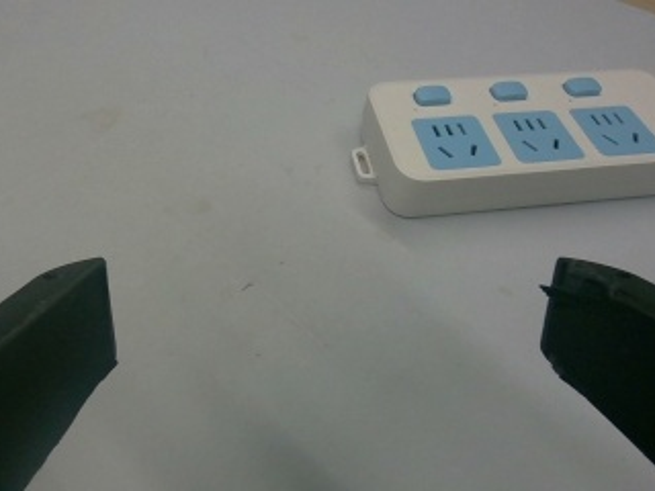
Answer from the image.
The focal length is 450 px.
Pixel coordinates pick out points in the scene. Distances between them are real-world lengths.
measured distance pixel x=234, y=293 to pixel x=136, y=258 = 4.8 cm
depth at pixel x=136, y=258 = 19.2 cm
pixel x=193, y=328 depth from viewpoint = 17.7 cm
